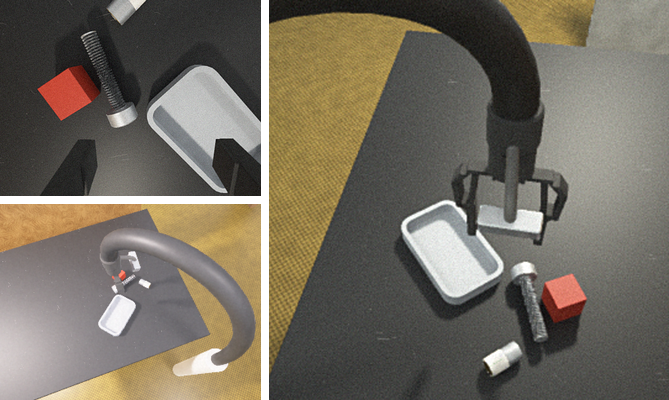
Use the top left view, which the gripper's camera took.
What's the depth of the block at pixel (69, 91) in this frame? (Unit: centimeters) 20.3 cm
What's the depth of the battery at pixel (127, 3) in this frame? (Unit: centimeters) 19.4 cm
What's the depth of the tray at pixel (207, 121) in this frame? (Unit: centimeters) 24.6 cm
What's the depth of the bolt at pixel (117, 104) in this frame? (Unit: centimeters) 22.4 cm
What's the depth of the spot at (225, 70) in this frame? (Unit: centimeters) 23.0 cm
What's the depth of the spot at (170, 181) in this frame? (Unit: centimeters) 27.7 cm
